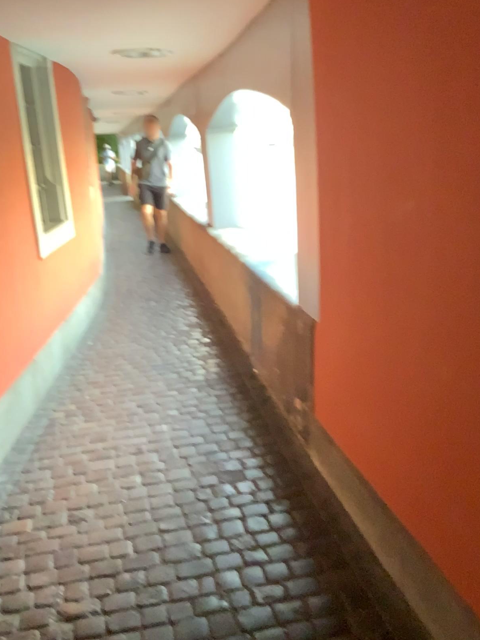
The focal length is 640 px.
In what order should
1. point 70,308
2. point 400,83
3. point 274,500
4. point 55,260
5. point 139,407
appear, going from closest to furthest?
point 400,83 → point 274,500 → point 139,407 → point 55,260 → point 70,308

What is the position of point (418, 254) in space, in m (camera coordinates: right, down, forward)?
(0.47, -0.17, 1.71)

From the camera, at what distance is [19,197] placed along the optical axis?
3.55 meters

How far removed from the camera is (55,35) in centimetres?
345

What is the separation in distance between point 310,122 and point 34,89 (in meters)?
2.16

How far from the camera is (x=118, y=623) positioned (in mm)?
1951

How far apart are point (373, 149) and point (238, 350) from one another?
2558 mm

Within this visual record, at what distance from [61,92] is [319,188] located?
9.92ft

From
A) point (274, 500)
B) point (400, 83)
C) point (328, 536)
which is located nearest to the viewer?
point (400, 83)

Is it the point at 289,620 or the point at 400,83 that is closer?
the point at 400,83

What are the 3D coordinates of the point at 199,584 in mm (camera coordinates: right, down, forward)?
(-131, 861, 2094)

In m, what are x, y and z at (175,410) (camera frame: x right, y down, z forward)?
(-0.35, 0.49, 3.46)

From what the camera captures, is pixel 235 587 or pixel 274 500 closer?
pixel 235 587

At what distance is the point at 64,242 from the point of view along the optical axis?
4.57 m

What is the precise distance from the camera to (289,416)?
3180 millimetres

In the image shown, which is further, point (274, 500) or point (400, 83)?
point (274, 500)

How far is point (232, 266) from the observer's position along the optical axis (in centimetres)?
470

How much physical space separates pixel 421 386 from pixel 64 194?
354 centimetres

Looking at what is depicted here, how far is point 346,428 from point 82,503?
3.64ft

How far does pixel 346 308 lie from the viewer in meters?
2.31

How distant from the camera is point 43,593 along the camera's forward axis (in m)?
2.10

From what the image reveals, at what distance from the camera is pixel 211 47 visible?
4077mm

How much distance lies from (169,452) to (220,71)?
296 cm
